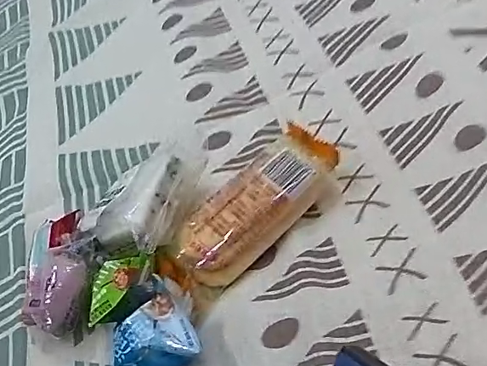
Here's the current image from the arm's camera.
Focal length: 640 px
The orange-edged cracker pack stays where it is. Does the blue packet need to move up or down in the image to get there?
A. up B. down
A.
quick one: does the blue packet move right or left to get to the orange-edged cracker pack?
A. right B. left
A.
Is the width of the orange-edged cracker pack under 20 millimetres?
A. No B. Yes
A.
